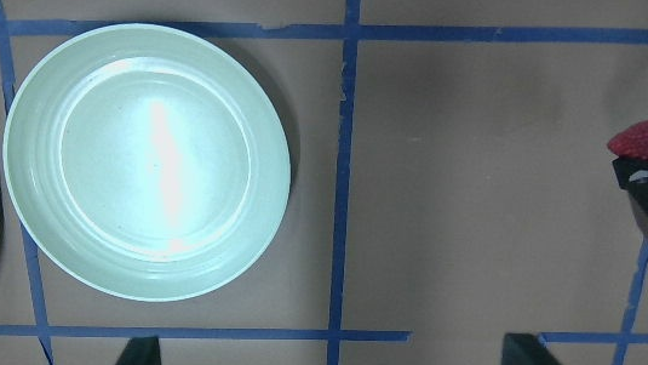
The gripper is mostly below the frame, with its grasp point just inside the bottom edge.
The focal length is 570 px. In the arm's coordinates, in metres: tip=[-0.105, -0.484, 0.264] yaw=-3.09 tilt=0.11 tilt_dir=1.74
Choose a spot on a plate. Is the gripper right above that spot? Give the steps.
Plate: pixel (147, 146)
Spot straight below the gripper: (307, 150)
Gap right in the picture ≈ -0.114 m
Gap up in the picture ≈ 0.007 m
Picture right, in the arm's axes = (cos(yaw), sin(yaw)) = (cos(-3.09), sin(-3.09)) = (-0.999, -0.052)
Picture up, in the arm's axes = (-sin(yaw), cos(yaw)) = (0.052, -0.999)
Move = gap right * picture right + gap up * picture up = -0.114 * (-0.999, -0.052) + 0.007 * (0.052, -0.999) = (0.114, -0.001) m
Goal = tip + move = (-0.105, -0.484) + (0.114, -0.001) = (0.009, -0.485) m
Distance to move = sqrt(0.114^2 + (-0.001)^2) = 0.114 m
Lined up (within 0.02 m)? 0.114 >= 0.02, so no
